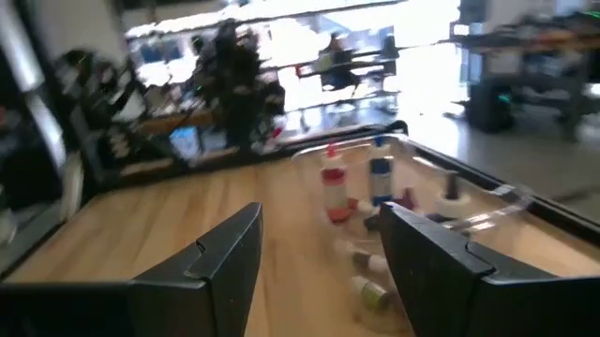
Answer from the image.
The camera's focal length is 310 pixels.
Question: Euclidean distance, fingertips → the blue-capped bottle at (380, 178)?
Answer: 35.0 cm

